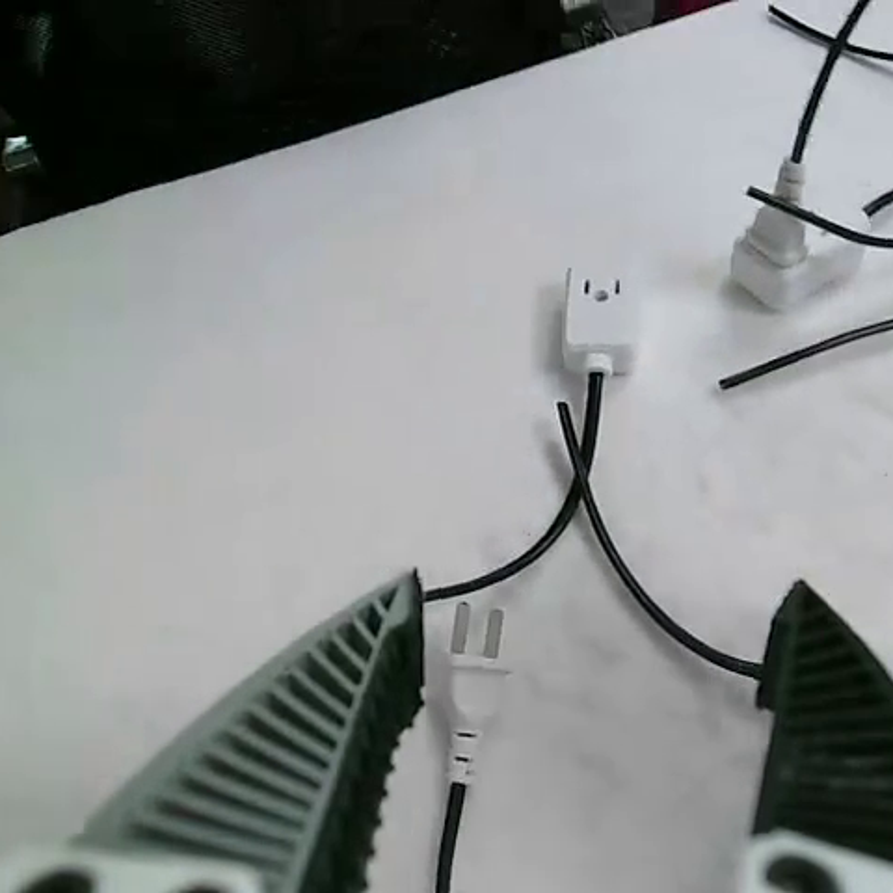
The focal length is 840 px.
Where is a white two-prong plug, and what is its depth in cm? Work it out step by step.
Pixel: (477, 674)
Edges: (450, 693), (500, 694)
Apparent size = √((500 − 450)² + (694 − 693)²) = 50 px
Real size ≈ 1.6 cm
Distance = focal length × real size / apparent size = 840 × 1.6 / 50 = 26.9 cm
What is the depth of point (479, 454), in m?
0.325
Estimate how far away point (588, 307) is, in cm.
33.8
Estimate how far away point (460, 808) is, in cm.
24.7
